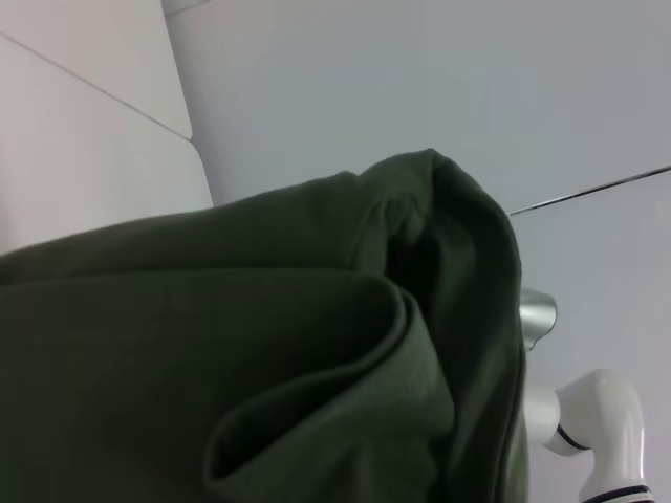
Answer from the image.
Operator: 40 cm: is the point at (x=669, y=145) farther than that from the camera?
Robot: yes
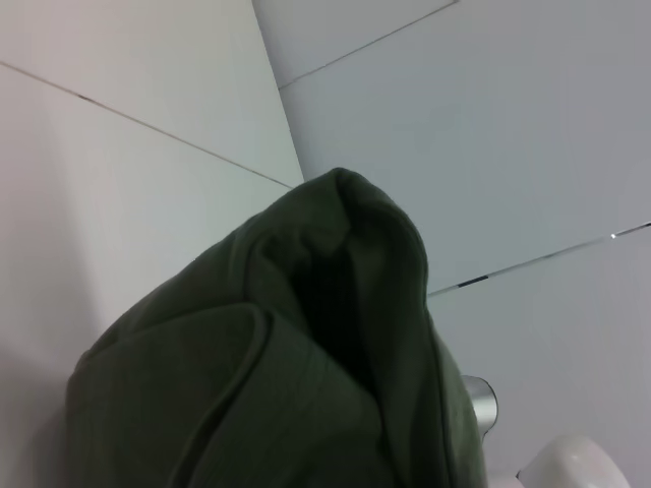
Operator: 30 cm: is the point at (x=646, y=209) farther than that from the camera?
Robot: yes
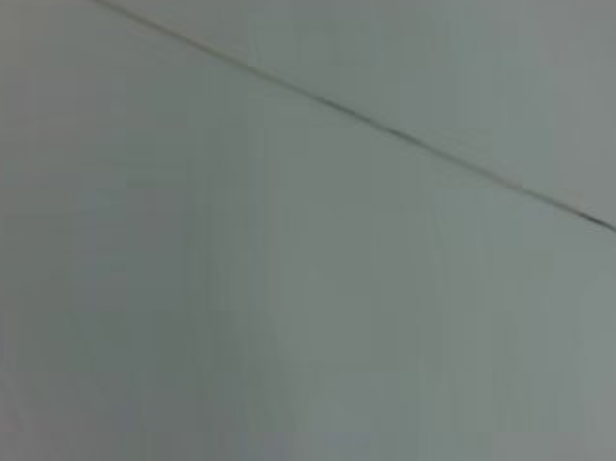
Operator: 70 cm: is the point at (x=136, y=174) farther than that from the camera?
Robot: no
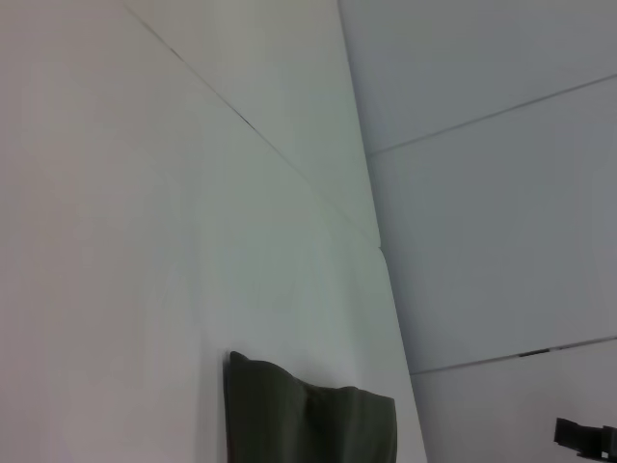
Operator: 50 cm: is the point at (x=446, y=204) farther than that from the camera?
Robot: yes
